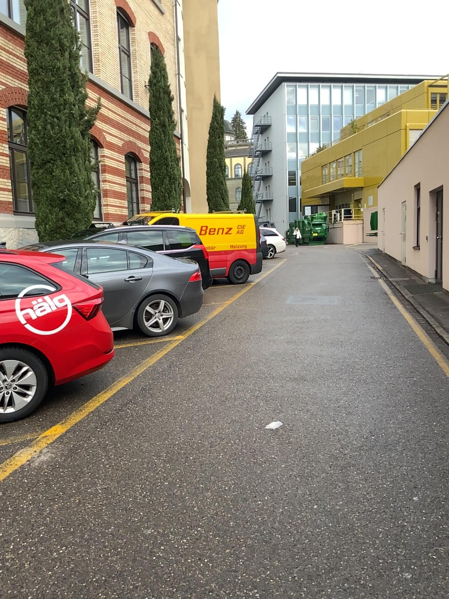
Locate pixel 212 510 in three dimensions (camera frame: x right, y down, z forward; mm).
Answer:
(-60, 1211, 2779)

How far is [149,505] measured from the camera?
112 inches

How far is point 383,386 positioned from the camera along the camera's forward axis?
184 inches

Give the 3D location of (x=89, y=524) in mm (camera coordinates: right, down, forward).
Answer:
(-724, 1242, 2678)

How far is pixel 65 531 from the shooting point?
2621 mm

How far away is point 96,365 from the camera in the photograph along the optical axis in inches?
182

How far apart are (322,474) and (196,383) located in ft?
6.30

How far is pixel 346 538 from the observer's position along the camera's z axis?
2512mm

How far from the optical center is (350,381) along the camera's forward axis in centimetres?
482

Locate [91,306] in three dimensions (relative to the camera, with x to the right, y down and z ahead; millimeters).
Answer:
(-1217, 125, 4582)

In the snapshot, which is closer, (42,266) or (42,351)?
(42,351)

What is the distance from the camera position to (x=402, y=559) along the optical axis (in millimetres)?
2354

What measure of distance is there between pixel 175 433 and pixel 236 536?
1334 millimetres

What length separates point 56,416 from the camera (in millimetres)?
4141

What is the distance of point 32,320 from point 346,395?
2799mm

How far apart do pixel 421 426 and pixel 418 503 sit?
1.14 m

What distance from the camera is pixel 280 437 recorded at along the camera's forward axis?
12.2ft

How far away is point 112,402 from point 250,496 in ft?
6.33

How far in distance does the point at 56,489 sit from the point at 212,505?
99cm
